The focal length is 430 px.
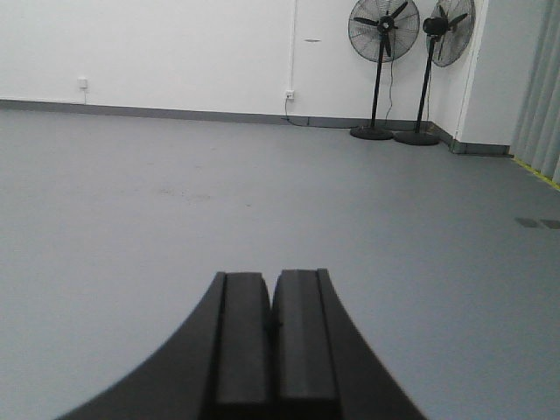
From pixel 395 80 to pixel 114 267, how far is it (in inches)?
120.58

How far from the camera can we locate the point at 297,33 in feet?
12.65

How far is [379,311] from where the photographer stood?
5.125ft

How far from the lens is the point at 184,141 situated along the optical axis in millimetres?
3486

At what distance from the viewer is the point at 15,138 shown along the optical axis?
3.40 metres

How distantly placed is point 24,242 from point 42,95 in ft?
9.42

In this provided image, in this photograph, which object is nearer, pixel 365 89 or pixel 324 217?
pixel 324 217

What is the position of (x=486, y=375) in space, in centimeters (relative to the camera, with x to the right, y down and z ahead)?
(65.3, 54.4, 129.9)

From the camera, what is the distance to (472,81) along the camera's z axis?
319.7cm

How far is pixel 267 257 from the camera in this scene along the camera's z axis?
187.3 centimetres

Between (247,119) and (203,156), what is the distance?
3.722ft

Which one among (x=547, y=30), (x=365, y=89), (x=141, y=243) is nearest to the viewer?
(x=141, y=243)

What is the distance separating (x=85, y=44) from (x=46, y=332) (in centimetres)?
337.7

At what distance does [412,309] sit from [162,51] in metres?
3.34

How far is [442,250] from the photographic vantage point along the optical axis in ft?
6.52

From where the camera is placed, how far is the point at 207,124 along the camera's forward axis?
400.9 cm

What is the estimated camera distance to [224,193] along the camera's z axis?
2.51 meters

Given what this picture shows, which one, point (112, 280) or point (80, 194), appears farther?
point (80, 194)

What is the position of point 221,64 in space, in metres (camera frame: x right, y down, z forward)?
(-0.431, -1.198, 4.009)

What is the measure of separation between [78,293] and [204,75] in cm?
288.2

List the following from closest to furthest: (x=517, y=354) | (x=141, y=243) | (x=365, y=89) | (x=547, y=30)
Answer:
(x=517, y=354) < (x=141, y=243) < (x=547, y=30) < (x=365, y=89)

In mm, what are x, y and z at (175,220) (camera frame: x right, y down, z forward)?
(-465, 134, 2164)

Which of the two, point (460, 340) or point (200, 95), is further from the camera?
point (200, 95)
